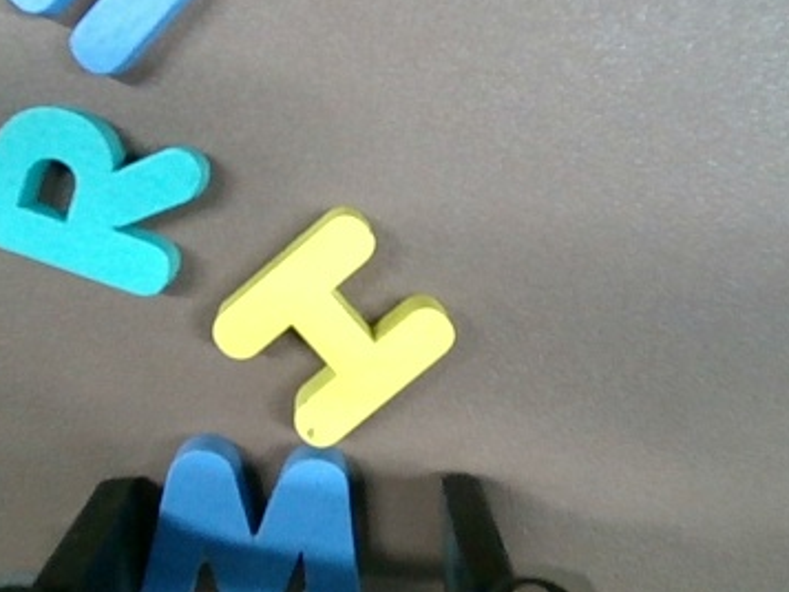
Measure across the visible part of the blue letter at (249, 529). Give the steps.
True size ≈ 3.4 cm
Endpoints: (157, 522), (355, 539)
Size in pixels = √((355 - 157)² + (539 - 522)²) = 199 px
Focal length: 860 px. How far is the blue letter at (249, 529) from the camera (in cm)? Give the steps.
Depth = focal length × true size / size in pixels = 860 × 3.4 / 199 = 14.7 cm
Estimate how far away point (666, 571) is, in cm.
15.5
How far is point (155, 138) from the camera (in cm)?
14.3
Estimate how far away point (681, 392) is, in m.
0.150
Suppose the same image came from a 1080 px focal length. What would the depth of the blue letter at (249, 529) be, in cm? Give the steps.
Depth = focal length × true size / size in pixels = 1080 × 3.4 / 199 = 18.5 cm
